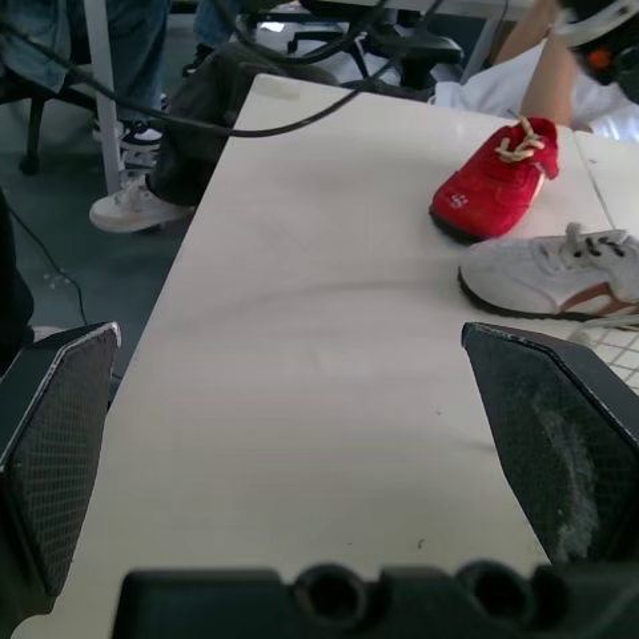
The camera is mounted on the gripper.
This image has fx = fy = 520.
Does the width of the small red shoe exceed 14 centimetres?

no

